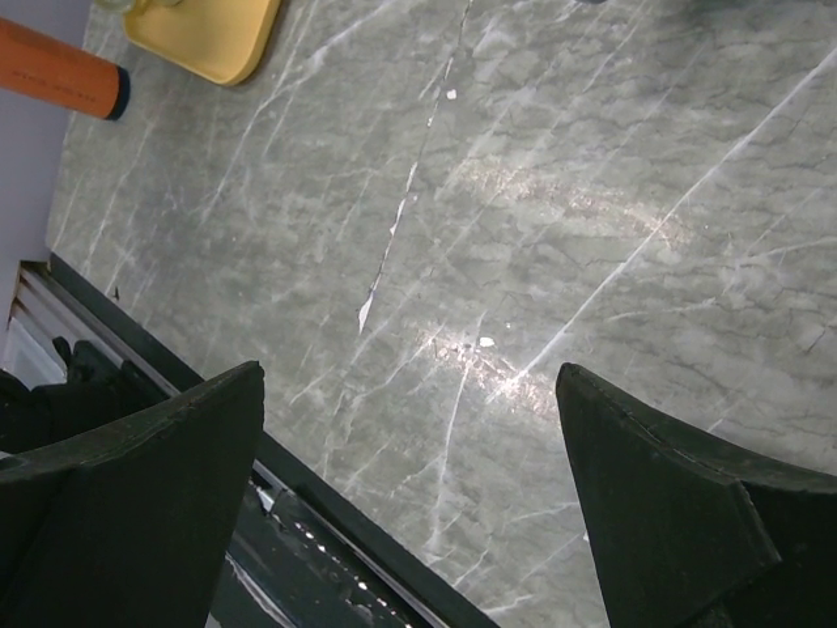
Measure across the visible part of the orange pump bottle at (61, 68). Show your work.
Physical size ~ 5.3 cm
Edge pixels: (51, 101), (68, 45)
Size in the image = sqrt((68 - 51)**2 + (101 - 45)**2) = 59 px
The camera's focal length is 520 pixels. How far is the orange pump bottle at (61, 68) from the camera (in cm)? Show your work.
Depth = focal length * physical size / size in the image = 520 * 5.3 / 59 = 46.7 cm
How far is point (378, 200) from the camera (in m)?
0.321
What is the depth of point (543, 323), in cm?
25.9
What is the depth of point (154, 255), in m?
0.468
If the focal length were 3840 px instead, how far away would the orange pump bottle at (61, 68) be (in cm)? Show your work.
Depth = focal length * physical size / size in the image = 3840 * 5.3 / 59 = 344.9 cm
